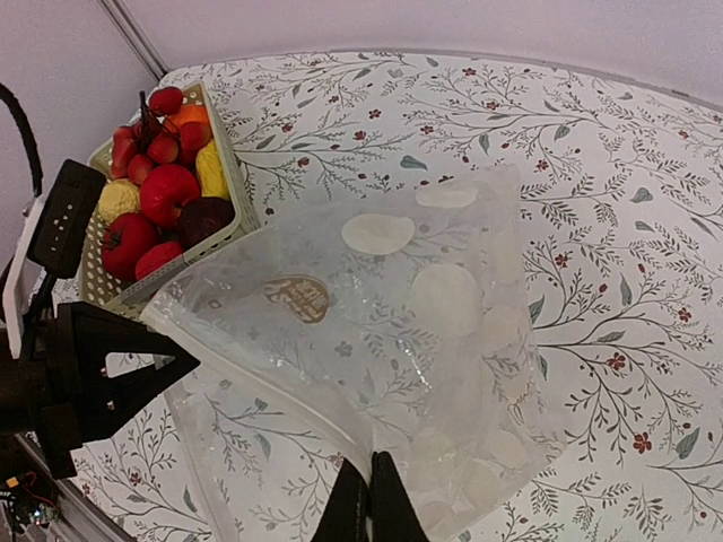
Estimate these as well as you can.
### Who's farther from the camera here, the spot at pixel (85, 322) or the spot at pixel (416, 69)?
The spot at pixel (416, 69) is further away.

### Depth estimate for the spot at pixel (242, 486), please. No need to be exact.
Estimated at 299mm.

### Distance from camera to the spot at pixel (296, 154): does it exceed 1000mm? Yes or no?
No.

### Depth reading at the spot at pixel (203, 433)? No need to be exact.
It's 328mm away.

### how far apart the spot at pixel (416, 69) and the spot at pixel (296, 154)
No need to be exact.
It's about 206mm.

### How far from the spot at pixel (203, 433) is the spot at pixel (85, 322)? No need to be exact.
About 216mm, straight-line.

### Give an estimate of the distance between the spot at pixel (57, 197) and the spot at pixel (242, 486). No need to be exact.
285mm or so.

